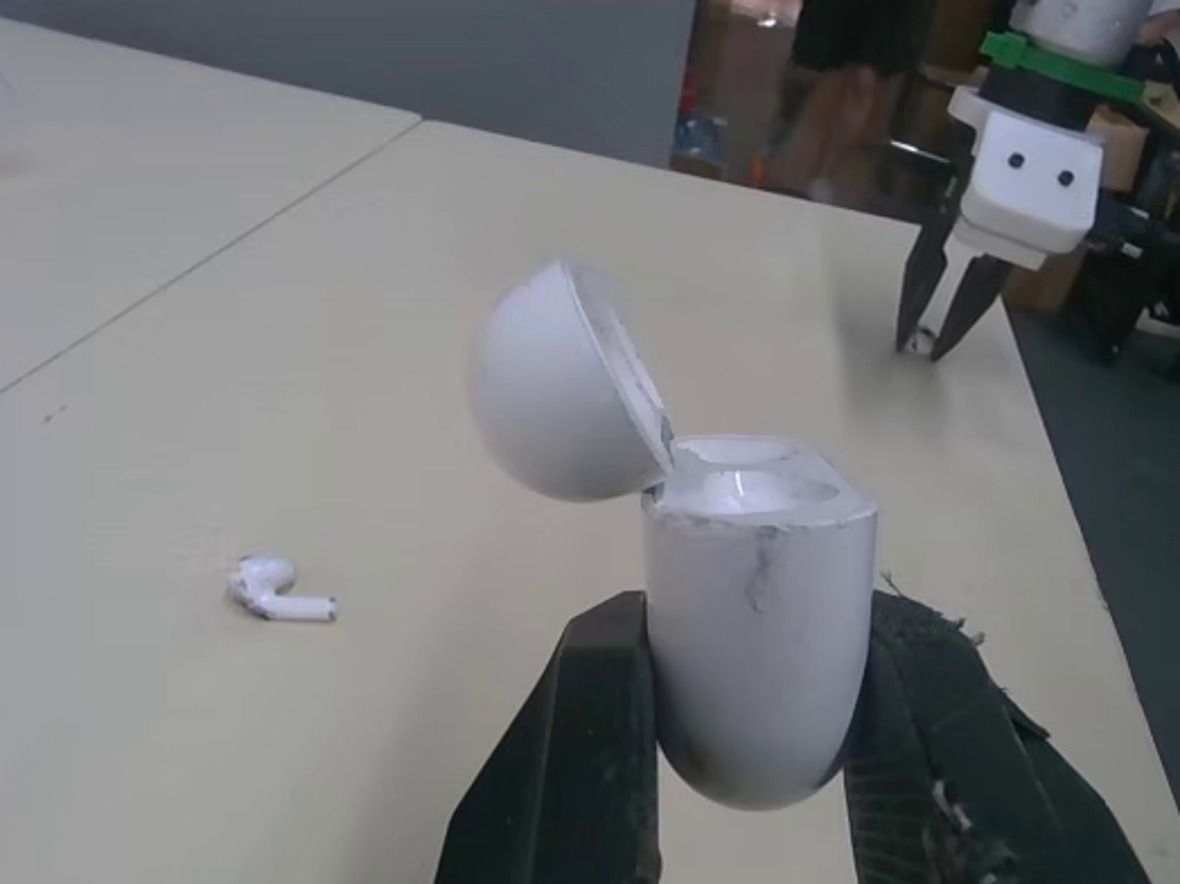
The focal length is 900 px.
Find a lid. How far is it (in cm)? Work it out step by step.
Location: (569, 416)
Edge pixels: (509, 294), (610, 496)
Span in pixels = √((610 − 509)² + (496 − 294)²) = 226 px
True span ≈ 1.9 cm
Depth = focal length × true span ÷ span in pixels = 900 × 1.9 ÷ 226 = 7.6 cm
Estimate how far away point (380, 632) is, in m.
0.241
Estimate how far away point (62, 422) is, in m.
0.288
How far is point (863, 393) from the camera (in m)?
0.398
